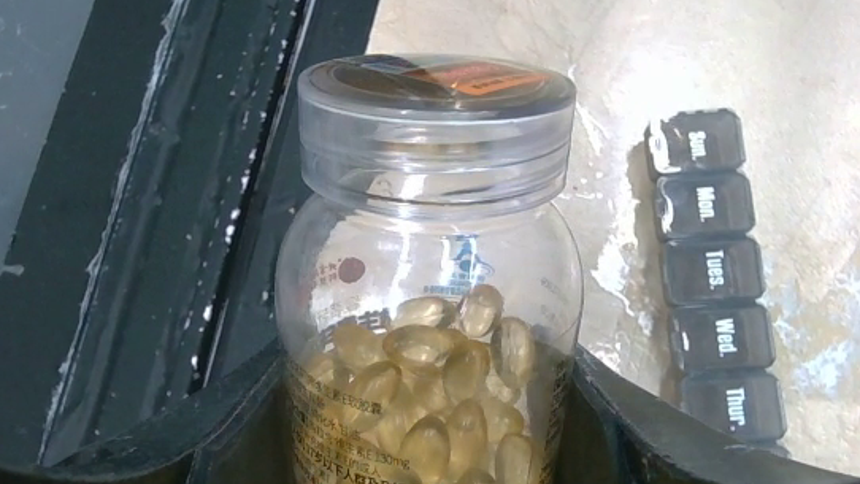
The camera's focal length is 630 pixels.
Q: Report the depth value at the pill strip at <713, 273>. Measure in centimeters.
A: 26.1 centimeters.
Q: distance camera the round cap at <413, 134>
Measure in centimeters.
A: 8.2 centimeters.
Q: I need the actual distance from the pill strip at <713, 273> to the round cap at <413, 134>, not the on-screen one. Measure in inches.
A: 8.5 inches.
